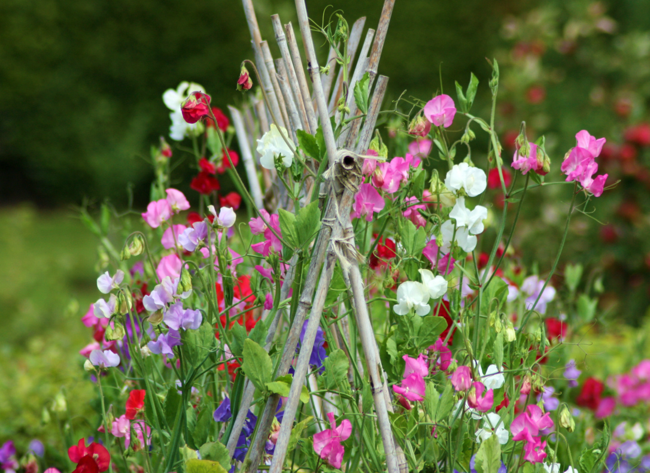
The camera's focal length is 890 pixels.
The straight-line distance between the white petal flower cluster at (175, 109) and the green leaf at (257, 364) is 49.5 cm.
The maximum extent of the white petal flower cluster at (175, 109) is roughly 8.4 cm.
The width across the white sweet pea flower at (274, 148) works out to 4.8 cm.
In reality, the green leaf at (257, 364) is 2.9 cm wide.
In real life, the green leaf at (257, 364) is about 5.4 cm long.
